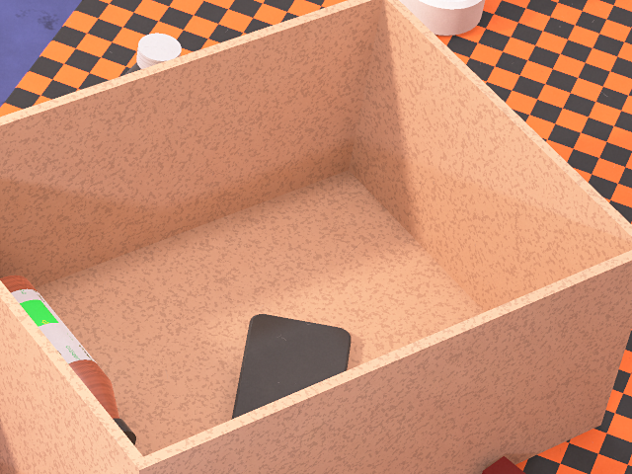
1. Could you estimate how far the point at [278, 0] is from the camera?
About 2.11 metres
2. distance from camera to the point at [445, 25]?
About 2.10 metres
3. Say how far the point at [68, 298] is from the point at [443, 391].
About 0.31 metres
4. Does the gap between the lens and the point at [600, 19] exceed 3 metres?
No
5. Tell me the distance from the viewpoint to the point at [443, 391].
About 1.65 metres
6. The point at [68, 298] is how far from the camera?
About 1.83 metres
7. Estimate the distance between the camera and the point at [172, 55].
About 1.81 metres
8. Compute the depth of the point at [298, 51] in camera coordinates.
About 1.84 metres
